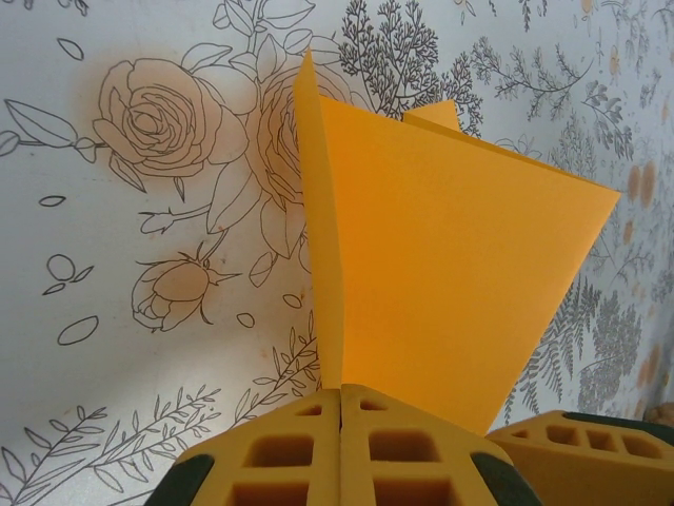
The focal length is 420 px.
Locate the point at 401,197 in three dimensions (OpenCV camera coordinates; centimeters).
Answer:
(1.7, -1.4, 10.1)

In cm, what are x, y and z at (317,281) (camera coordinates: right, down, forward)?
(-0.4, 0.8, 12.0)

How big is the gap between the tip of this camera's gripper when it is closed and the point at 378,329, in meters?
0.023

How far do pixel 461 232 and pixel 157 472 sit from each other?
3.79 inches

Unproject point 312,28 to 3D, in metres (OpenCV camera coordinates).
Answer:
(-0.006, -0.063, 0.116)

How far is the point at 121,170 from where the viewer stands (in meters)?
0.089

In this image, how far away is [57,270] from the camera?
0.084 m

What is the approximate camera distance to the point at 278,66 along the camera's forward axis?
0.363 ft

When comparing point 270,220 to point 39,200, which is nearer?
point 39,200

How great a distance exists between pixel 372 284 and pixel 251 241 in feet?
0.113

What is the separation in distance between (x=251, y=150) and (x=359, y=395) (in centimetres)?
6.7

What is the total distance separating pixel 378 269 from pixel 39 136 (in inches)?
3.04

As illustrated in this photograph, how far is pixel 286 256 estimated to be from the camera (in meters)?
0.120

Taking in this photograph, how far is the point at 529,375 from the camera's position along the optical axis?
240mm

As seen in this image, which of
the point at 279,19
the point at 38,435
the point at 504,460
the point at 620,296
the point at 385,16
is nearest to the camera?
the point at 504,460

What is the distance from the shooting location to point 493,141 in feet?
0.603

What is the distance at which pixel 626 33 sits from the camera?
0.273 metres

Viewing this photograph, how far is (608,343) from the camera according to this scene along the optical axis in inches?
13.04

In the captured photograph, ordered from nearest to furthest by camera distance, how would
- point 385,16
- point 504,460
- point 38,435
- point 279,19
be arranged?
point 504,460 < point 38,435 < point 279,19 < point 385,16

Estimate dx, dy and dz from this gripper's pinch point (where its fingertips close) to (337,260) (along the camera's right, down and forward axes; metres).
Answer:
(-0.001, -0.033, 0.010)

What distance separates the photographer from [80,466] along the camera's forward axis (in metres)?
0.091

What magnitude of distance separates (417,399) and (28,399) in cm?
8.9

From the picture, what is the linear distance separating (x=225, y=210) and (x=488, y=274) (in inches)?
2.67

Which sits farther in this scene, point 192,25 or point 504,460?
point 192,25

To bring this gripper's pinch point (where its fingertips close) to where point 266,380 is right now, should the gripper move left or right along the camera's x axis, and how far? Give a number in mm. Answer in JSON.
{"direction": "left", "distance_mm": 21}

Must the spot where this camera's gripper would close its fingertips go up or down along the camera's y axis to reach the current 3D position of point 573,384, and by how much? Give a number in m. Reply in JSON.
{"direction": "down", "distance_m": 0.058}
